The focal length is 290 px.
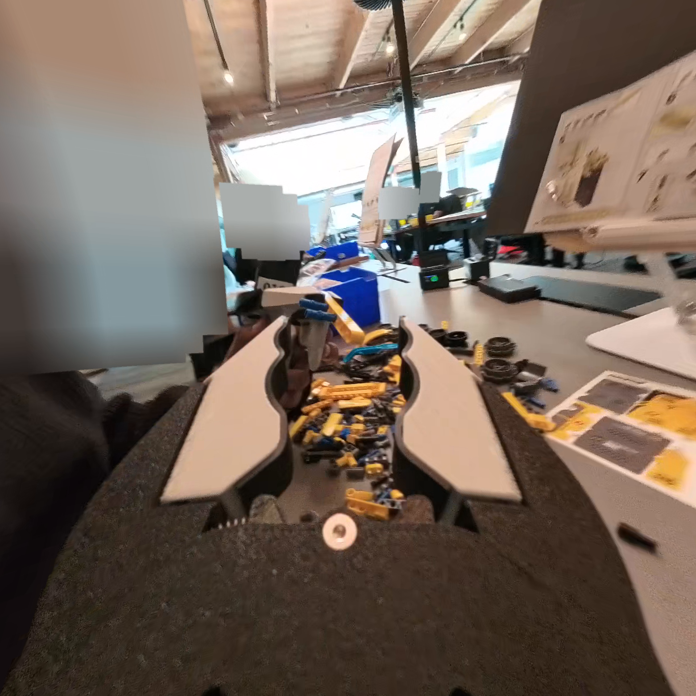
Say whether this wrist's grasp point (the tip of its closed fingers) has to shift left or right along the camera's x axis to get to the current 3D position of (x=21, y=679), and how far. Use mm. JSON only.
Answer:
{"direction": "left", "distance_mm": 44}

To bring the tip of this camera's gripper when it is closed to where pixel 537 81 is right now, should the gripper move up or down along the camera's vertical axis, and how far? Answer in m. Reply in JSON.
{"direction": "up", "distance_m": 0.319}

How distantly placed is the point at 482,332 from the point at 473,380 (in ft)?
1.342

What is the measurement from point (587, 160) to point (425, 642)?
42.6cm

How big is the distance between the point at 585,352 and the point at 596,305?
0.161m

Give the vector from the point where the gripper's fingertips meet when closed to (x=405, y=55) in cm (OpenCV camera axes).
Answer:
(28.0, -140.1, 125.9)

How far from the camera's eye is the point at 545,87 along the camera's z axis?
354 mm

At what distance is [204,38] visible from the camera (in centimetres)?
361.9

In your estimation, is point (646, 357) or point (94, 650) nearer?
point (94, 650)

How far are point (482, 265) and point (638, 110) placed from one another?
17.56 inches

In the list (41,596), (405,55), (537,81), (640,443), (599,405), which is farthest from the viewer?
(405,55)

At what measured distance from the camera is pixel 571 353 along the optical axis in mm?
353

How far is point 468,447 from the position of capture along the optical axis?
0.238 ft

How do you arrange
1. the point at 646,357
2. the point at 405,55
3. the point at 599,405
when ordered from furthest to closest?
the point at 405,55
the point at 646,357
the point at 599,405

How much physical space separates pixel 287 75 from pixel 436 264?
5.932 m

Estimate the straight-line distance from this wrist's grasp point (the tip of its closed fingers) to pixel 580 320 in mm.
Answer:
435

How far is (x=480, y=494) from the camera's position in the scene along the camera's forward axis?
6.2cm

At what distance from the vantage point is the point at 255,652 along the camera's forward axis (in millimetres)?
40

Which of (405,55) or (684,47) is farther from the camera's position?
(405,55)

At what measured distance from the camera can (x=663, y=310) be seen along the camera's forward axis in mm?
382

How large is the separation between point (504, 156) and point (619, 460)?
0.399 m

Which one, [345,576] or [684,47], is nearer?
[345,576]

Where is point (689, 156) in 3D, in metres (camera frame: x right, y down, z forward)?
(0.269, -0.152, 0.230)

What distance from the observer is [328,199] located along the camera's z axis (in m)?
2.378

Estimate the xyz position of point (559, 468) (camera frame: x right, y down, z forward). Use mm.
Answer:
(49, 28, 68)

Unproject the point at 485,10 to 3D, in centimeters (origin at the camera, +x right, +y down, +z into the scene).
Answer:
(204.6, -501.6, 434.2)

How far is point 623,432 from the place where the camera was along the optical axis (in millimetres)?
236
